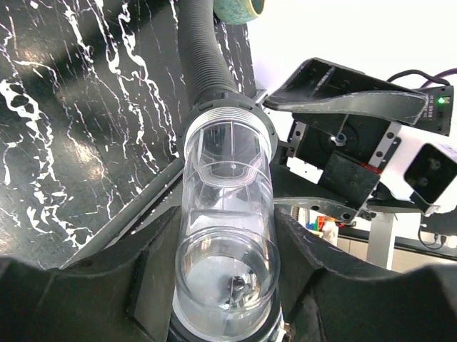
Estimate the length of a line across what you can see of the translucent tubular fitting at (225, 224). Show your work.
Physical size ~ 4.1 cm
Endpoints: (181, 222), (272, 227)
Size in pixels = sqrt((272 - 181)**2 + (227 - 222)**2) = 91 px
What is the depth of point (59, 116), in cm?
30.7
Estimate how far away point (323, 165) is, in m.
0.295
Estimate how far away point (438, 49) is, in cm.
59.5
